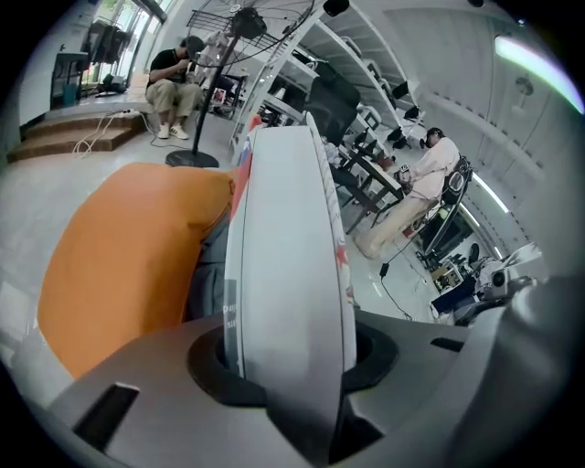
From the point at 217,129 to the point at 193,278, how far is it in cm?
182.1

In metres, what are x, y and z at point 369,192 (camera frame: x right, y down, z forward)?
(1.299, -0.719, 2.063)

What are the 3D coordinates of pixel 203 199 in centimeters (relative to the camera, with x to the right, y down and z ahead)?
(-16.5, -6.7, 22.9)

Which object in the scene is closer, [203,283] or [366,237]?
[203,283]

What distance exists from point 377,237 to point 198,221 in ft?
4.127

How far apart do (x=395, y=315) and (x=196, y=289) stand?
1.399 metres

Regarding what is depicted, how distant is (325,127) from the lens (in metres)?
0.956

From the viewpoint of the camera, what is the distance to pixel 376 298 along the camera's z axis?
927mm

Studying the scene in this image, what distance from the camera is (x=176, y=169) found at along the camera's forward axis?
238mm

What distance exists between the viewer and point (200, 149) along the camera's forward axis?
1070mm

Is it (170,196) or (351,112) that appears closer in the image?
(170,196)

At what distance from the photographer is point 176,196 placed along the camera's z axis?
19.4 cm

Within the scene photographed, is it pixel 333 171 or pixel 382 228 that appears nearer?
pixel 333 171

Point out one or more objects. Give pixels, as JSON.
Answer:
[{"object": "seated person", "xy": [174, 79]}, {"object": "standing fan", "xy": [211, 92]}]

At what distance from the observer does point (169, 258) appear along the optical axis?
15.7 centimetres

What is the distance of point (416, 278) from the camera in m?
1.818

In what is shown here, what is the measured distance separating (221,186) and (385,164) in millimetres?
1806

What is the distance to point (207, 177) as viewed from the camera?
0.255 meters
